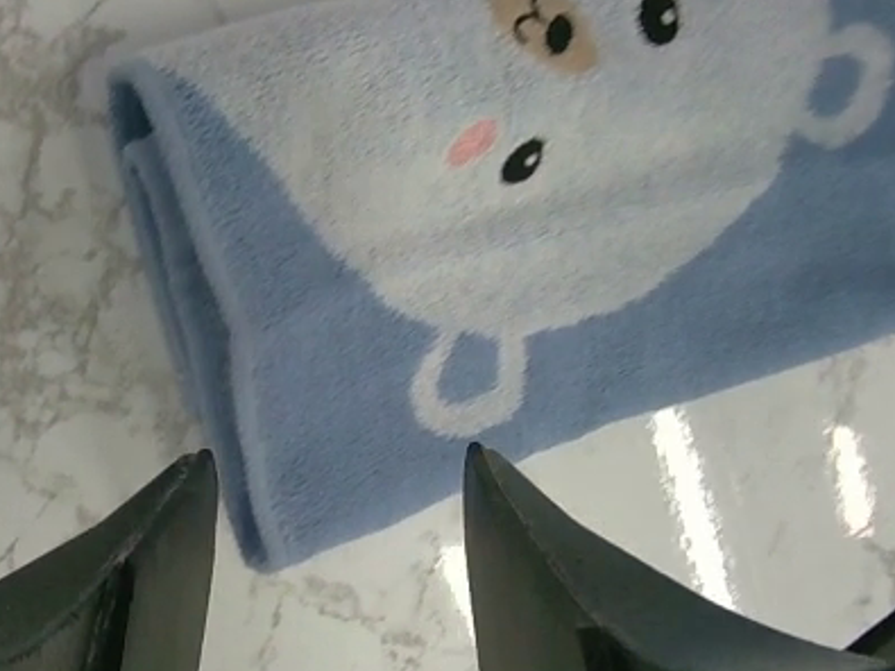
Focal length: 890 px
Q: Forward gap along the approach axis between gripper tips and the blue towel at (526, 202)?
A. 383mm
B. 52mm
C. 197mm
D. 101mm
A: D.
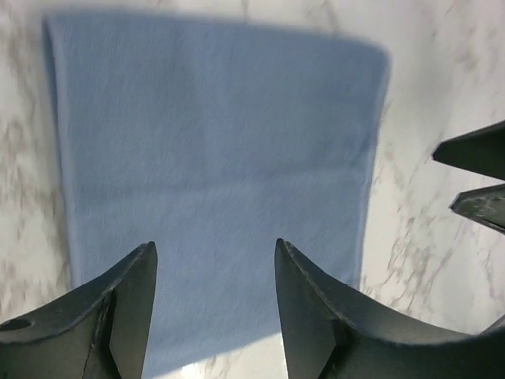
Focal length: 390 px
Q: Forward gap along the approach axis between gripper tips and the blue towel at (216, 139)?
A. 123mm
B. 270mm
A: A.
